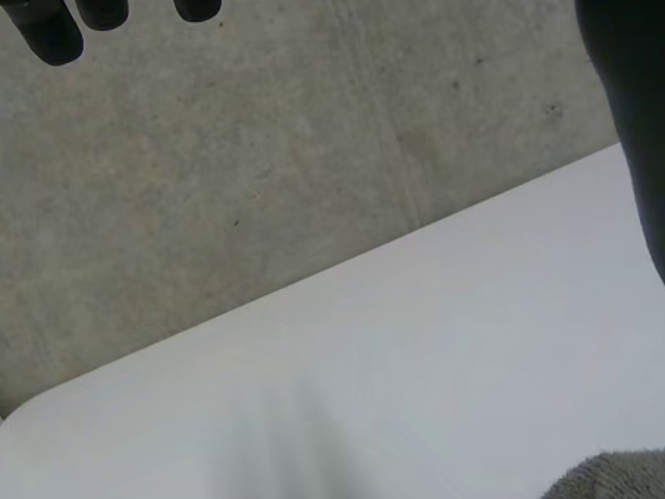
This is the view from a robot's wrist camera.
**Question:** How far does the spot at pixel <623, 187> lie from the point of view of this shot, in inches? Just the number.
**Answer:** 25.3

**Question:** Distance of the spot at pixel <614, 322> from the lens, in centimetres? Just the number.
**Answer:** 44.9

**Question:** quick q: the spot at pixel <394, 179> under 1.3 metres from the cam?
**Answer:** Yes.

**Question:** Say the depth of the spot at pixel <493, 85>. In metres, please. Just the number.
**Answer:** 0.709

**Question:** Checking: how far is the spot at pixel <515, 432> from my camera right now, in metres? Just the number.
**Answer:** 0.386

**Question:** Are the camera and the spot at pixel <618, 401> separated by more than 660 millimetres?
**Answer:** No.

